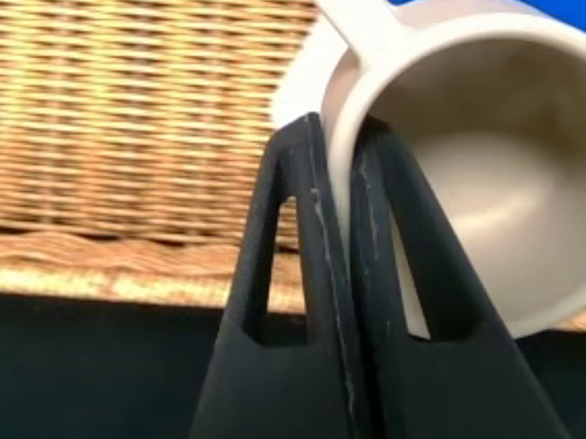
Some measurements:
As far as I can tell, the spot at pixel column 170, row 435 is 0.255 m from the camera.
Seen from the camera, the spot at pixel column 471, row 179 lies at a depth of 0.149 m.
The estimated depth of the spot at pixel column 85, row 90 from the camera is 0.240 m.
The spot at pixel column 67, row 415 sits 0.251 m from the camera.
The range from the camera to the spot at pixel column 143, row 361 is 0.253 m.
The spot at pixel column 177, row 315 lies at roughly 0.253 m from the camera.
In this image, the depth of the spot at pixel column 100, row 201 is roughly 0.243 m.
Taking depth into account, the spot at pixel column 177, row 315 and the spot at pixel column 100, row 201 are 0.051 m apart.
